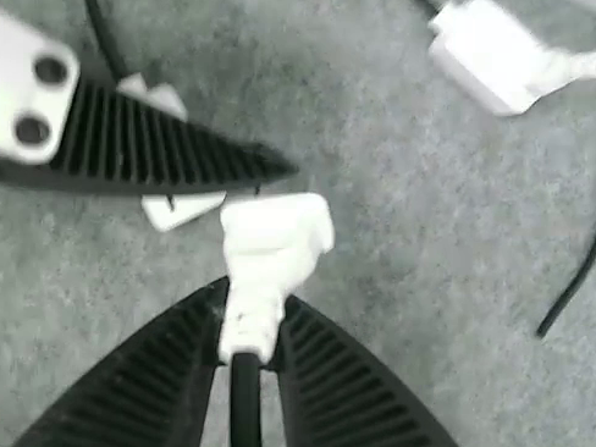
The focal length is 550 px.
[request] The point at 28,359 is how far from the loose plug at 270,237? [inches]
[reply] 5.8 inches
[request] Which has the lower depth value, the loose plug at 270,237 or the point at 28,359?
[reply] The loose plug at 270,237
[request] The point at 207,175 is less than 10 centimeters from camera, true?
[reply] Nope
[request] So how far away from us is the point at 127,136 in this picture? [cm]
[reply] 12.6 centimeters
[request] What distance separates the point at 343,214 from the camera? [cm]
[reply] 26.3 centimeters
